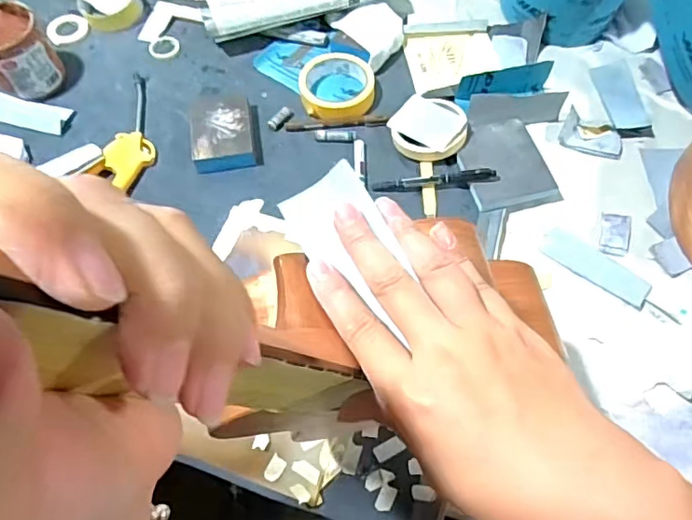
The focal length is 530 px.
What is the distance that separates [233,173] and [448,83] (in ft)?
0.999

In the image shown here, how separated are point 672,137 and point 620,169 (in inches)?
3.45

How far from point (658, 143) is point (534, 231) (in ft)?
0.712

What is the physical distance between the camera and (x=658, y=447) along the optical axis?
0.484 meters

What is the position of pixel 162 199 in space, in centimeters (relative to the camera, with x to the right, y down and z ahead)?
(-21.1, -6.9, 63.6)

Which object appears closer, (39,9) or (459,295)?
(459,295)

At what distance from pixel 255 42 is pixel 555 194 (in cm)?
45.3

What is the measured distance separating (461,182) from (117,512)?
0.545 metres

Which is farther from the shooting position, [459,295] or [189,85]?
[189,85]

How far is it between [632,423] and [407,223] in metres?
0.401

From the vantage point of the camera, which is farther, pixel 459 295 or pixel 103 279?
pixel 459 295

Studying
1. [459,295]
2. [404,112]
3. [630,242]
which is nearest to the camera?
[459,295]

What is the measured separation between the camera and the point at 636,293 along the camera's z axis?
55.5cm

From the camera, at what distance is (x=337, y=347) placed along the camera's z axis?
0.219m

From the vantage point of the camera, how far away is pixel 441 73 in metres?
0.718

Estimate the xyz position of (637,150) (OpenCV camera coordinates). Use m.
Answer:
(0.371, -0.139, 0.653)

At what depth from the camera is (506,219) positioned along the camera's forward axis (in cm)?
61.3

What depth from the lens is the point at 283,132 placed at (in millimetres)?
677

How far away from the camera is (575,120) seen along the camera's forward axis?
66.6 cm

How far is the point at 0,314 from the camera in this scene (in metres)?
0.078

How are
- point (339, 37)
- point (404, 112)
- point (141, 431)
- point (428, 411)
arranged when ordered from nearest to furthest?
point (141, 431) < point (428, 411) < point (404, 112) < point (339, 37)

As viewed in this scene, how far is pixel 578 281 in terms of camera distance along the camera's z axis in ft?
1.880

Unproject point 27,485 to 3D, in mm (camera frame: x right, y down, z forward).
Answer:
(-56, 40, 96)
